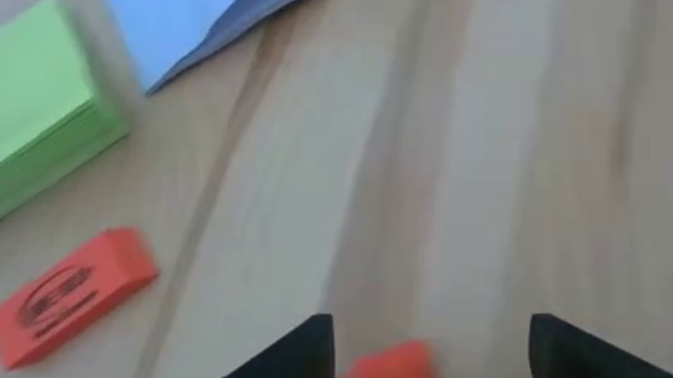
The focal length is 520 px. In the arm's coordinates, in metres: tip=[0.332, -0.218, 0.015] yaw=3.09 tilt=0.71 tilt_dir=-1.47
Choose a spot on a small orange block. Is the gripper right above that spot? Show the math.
Small orange block: at (104, 273)
Where the gripper would land: (438, 357)
Offset right in the image ≈ -0.096 m
Offset up in the image ≈ 0.025 m
Image right, in the arm's axes = (cos(yaw), sin(yaw)) = (cos(3.09), sin(3.09)) = (-0.999, 0.052)
Image up, in the arm's axes = (-sin(yaw), cos(yaw)) = (-0.052, -0.999)
Move = offset right × image right + offset up × image up = -0.096 × (-0.999, 0.052) + 0.025 × (-0.052, -0.999) = (0.095, -0.030) m
Goal = tip + move = (0.332, -0.218) + (0.095, -0.030) = (0.427, -0.248) m
Length of the move = √(0.095² + (-0.030)²) = 0.100 m
Lined up (within 0.02 m)? 0.100 ≥ 0.02, so no
